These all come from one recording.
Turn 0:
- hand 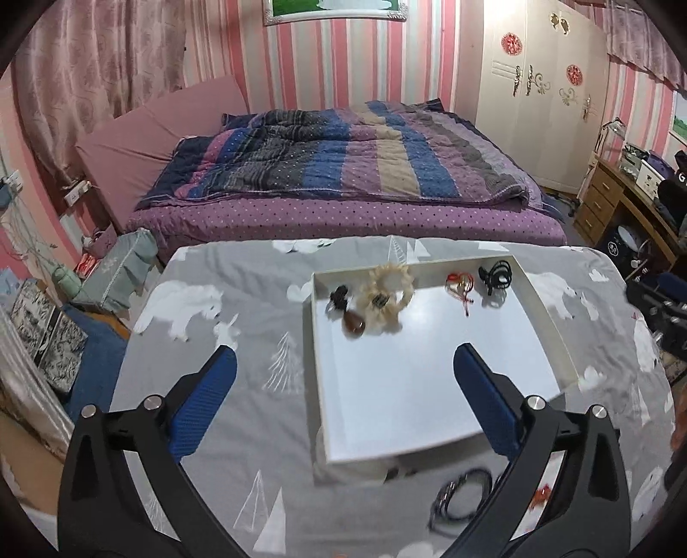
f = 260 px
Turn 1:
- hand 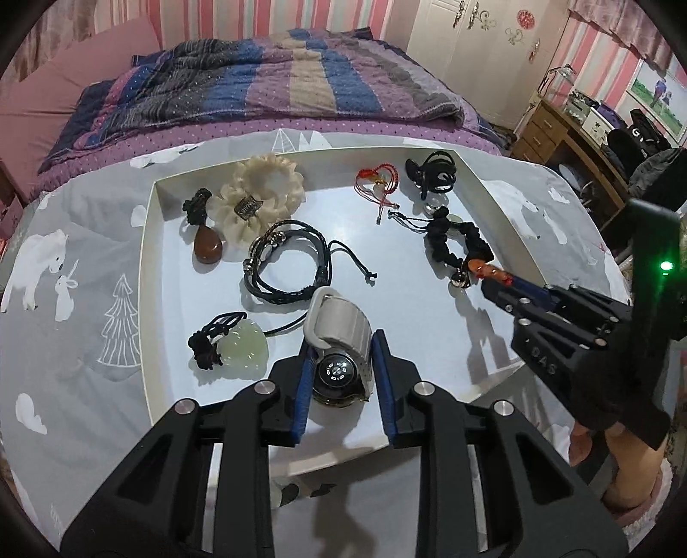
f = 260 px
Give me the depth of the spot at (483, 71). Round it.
164 centimetres

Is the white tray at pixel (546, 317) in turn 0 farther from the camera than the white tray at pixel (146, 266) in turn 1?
yes

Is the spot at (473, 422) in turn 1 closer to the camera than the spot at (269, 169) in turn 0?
yes

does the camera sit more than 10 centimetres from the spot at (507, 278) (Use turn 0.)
yes

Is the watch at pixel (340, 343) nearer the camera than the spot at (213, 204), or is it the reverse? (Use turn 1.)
the watch at pixel (340, 343)

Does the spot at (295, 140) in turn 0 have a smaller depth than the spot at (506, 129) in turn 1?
yes

